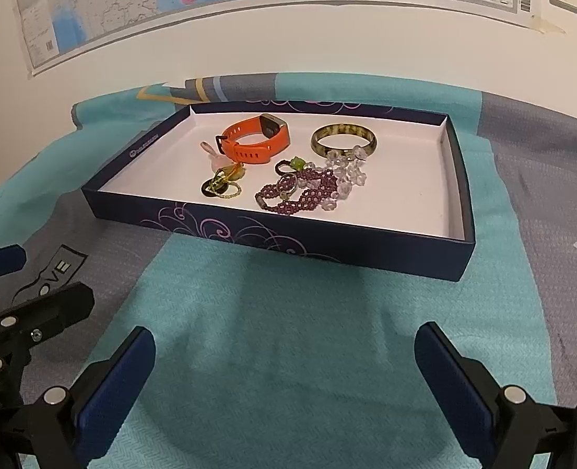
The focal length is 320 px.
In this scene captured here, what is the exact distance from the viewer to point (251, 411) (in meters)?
0.127

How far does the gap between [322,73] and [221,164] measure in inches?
7.32

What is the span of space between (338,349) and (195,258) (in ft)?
0.363

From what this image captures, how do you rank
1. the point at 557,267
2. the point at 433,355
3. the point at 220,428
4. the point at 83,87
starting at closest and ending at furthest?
the point at 433,355 < the point at 220,428 < the point at 557,267 < the point at 83,87

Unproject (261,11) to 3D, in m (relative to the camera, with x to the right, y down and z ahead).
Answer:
(-0.033, -0.281, 0.331)

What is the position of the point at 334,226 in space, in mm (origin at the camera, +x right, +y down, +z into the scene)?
(24, -4, 170)

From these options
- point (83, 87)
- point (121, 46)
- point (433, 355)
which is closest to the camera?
point (433, 355)

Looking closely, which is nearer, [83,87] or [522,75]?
[522,75]

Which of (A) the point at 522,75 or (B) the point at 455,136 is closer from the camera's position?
(B) the point at 455,136

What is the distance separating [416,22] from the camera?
0.935ft

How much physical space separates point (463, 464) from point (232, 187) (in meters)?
0.246

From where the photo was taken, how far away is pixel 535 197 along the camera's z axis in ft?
0.701

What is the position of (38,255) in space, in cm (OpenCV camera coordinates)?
(-22.1, 1.7, 22.1)

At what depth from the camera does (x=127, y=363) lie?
0.084 m

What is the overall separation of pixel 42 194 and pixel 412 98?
1.501 feet

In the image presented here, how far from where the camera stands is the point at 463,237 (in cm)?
17.3

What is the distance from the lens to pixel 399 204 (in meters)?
0.222

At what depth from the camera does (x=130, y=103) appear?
45.3cm

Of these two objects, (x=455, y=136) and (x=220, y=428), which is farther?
(x=455, y=136)

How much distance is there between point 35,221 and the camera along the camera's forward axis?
0.863 feet

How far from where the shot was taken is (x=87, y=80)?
0.477m

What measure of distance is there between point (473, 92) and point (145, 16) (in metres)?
0.467

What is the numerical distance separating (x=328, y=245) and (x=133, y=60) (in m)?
0.472
